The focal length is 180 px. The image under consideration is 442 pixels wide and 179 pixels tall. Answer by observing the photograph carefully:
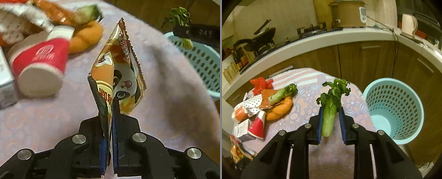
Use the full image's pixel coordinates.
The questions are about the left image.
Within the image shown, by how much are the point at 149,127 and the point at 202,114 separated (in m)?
0.105

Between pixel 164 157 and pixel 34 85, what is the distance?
149 millimetres

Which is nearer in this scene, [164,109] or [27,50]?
[27,50]

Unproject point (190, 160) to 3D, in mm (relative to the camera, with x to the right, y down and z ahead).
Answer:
(35, 33, 68)

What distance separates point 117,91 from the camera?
13.7cm

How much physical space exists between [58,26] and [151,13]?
0.591m

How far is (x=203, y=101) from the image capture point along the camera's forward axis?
275mm

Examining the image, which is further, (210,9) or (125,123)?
(210,9)

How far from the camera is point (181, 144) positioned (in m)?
0.209

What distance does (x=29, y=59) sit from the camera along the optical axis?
169 millimetres

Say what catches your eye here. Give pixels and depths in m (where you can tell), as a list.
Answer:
- laundry-style basket (209, 69): 0.550 m
- orange snack wrapper (117, 80)

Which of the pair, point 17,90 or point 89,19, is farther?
point 89,19

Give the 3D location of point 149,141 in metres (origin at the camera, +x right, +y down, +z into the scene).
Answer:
(0.019, 0.026, 0.081)

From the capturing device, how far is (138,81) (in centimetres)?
13.3

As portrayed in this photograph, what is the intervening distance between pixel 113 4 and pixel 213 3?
1.613 feet

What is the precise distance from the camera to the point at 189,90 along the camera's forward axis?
0.282m

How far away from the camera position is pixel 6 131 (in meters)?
0.158

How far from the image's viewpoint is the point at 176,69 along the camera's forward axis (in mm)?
310
